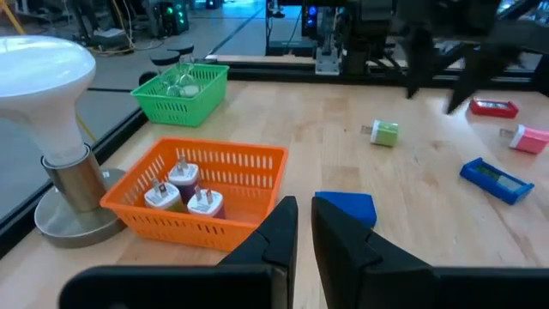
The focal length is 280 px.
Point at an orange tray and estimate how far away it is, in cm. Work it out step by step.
Position in the image: (241, 167)
Endpoints: (183, 243), (200, 140)
Span in pixels = sqrt((200 - 183)^2 + (243 - 140)^2) = 104 px
Actual span ≈ 11.3 cm
Distance = focal length * actual span / span in pixels = 280 * 11.3 / 104 = 30.4 cm
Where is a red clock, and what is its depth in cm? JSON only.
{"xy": [485, 107], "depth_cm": 46.0}
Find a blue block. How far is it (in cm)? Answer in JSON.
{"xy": [355, 202], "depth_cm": 28.8}
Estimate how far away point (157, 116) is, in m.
0.447
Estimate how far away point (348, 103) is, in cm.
51.0
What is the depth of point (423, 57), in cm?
35.6
